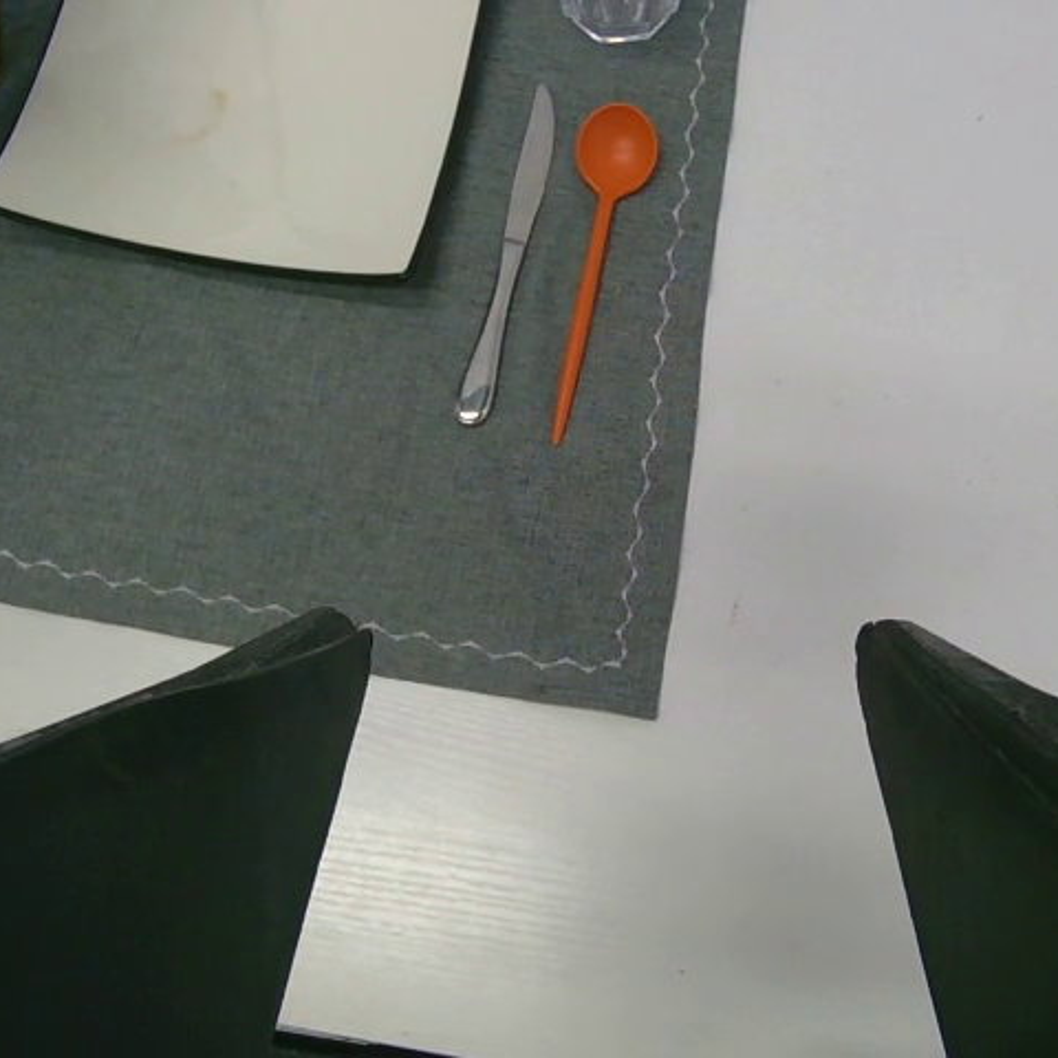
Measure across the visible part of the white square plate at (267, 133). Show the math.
True size ≈ 21.4 cm
Edge pixels: (9, 137), (448, 137)
Apparent size = 448 - 9 = 439 px
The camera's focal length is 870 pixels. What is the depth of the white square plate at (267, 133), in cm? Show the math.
Depth = focal length * true size / apparent size = 870 * 21.4 / 439 = 42.4 cm
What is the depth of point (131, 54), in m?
0.44
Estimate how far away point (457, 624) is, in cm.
40.0
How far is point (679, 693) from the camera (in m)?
0.40
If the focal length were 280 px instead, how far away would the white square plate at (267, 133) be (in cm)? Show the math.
Depth = focal length * true size / apparent size = 280 * 21.4 / 439 = 13.6 cm
